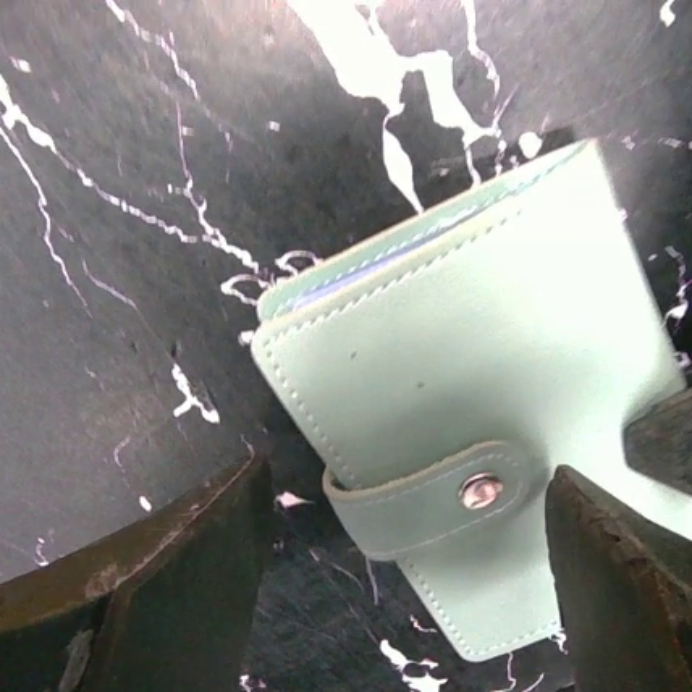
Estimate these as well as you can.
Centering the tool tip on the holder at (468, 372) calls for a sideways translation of 13 mm to the right.
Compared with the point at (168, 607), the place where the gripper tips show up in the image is higher.
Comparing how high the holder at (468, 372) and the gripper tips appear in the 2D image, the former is higher.
